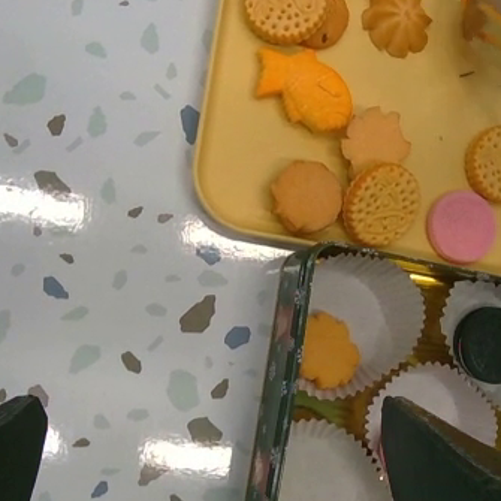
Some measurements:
Q: If I exchange the positions of the pink cookie located at [461, 223] and the orange cookie located at [380, 202], which way does the orange cookie located at [380, 202] travel in this photo, left or right?
(A) right (B) left
A: (A) right
Q: Judged from the camera's view, is the sentence 'the pink cookie located at [461, 223] is not on the gripper's left' true or false?
(A) false (B) true
A: (B) true
